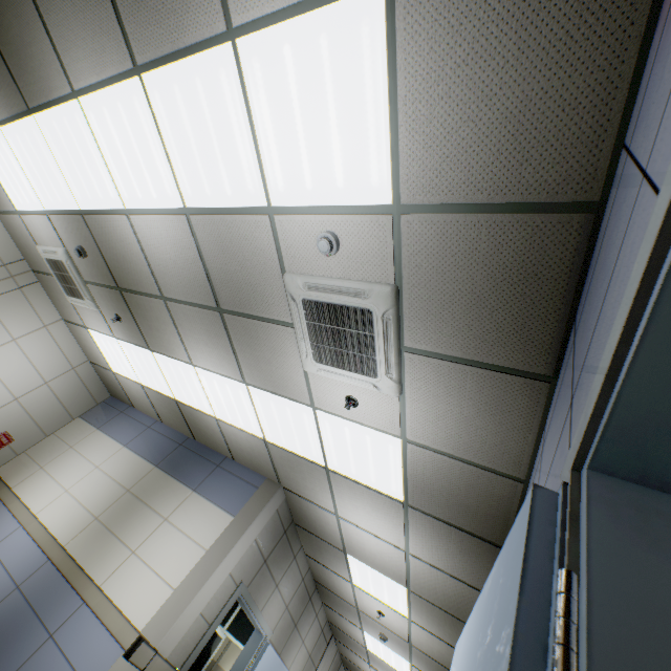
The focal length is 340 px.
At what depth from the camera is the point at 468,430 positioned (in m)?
2.59

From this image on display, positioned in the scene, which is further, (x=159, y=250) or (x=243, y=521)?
(x=243, y=521)

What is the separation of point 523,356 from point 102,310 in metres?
5.78

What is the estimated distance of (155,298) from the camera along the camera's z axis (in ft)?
13.6

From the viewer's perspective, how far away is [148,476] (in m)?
5.54

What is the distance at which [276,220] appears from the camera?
252 centimetres

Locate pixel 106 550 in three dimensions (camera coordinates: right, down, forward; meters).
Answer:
(-3.12, 2.93, 4.57)

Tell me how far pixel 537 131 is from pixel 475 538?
3.38 meters

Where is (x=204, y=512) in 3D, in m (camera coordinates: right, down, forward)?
(-1.89, 2.56, 4.87)

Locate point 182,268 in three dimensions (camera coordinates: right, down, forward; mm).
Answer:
(-1588, -693, 3492)

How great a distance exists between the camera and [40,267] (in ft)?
18.7

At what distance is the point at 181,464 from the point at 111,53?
5.40 m

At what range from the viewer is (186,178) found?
2793 mm

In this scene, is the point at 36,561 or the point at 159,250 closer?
the point at 159,250

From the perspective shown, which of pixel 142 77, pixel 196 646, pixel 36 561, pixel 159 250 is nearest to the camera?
pixel 142 77

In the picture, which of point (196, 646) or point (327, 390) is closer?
point (327, 390)

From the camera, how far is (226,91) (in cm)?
219

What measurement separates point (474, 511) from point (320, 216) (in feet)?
9.38

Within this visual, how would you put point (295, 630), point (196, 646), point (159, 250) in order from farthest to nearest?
point (295, 630) → point (196, 646) → point (159, 250)

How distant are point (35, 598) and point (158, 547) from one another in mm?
1463

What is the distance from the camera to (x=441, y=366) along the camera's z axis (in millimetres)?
2408

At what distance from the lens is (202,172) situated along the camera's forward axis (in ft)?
8.73

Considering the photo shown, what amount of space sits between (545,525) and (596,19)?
1755mm
